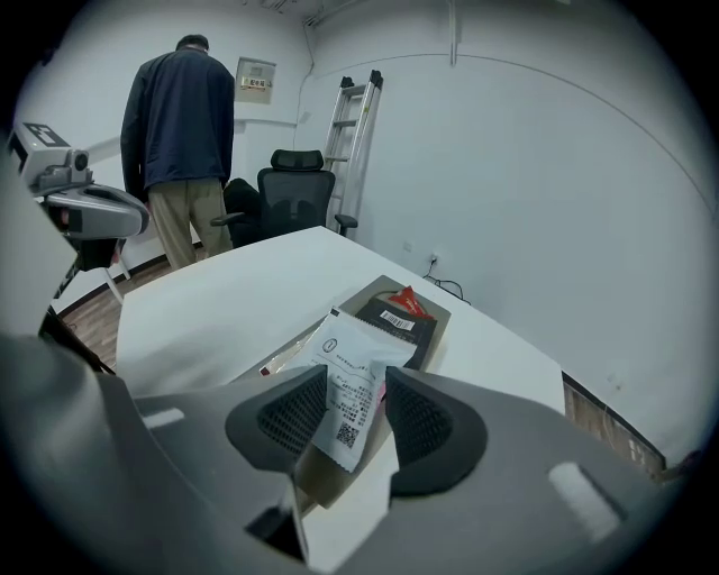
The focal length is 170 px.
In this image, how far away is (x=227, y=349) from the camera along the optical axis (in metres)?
0.19

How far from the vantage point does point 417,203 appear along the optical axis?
4.558 feet

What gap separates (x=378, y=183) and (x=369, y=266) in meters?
1.50

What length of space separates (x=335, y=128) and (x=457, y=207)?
4.694 ft

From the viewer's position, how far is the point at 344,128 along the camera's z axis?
1.41 m

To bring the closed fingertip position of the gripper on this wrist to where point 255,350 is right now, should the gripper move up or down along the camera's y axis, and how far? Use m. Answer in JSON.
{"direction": "down", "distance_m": 0.039}

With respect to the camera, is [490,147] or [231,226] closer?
[231,226]

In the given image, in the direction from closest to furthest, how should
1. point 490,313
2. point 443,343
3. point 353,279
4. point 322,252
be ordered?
point 443,343 < point 353,279 < point 322,252 < point 490,313

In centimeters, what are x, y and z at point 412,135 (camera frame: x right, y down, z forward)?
(49.9, -126.5, 113.5)

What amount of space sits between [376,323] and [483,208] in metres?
1.44

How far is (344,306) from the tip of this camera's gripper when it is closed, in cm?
9.8

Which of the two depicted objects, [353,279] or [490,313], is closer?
[353,279]

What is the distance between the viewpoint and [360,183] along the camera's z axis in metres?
1.65

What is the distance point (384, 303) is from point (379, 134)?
1.83 metres

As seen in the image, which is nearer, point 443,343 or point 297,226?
point 443,343

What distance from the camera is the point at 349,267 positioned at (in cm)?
39.4

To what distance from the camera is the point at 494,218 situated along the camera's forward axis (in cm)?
101.8

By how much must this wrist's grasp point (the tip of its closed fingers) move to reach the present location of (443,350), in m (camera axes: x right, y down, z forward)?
(0.151, 0.058, 0.140)

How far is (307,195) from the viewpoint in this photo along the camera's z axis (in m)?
1.06

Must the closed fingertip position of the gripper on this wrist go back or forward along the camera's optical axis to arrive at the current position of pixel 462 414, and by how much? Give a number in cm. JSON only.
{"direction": "back", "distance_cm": 6.0}

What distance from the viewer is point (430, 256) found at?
1503 mm

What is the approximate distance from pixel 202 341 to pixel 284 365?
170 millimetres

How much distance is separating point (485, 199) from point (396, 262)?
102.9 centimetres

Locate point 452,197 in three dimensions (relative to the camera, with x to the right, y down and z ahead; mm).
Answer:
(790, -696, 1175)

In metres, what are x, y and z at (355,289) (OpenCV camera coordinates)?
(0.002, 0.012, 0.335)

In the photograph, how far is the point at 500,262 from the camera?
1.10m

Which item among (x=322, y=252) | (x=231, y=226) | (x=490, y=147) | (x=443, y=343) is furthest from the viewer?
(x=490, y=147)
